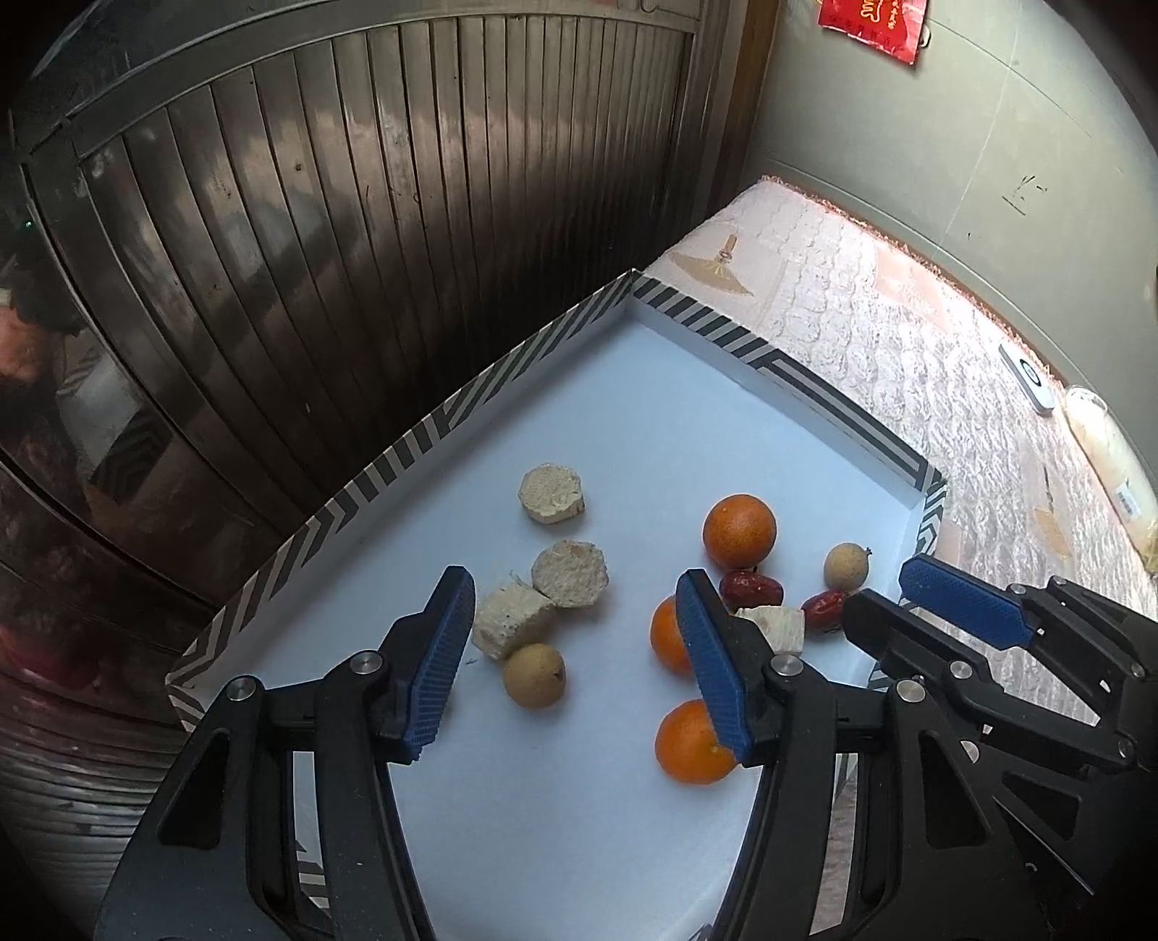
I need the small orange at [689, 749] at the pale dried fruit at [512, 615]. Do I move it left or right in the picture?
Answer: Left.
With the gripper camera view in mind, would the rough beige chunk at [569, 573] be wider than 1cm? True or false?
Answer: True.
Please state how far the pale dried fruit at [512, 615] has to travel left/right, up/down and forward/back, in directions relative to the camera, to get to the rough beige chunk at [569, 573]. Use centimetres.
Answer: Right by 2.0cm / up by 1.2cm / forward by 1.6cm.
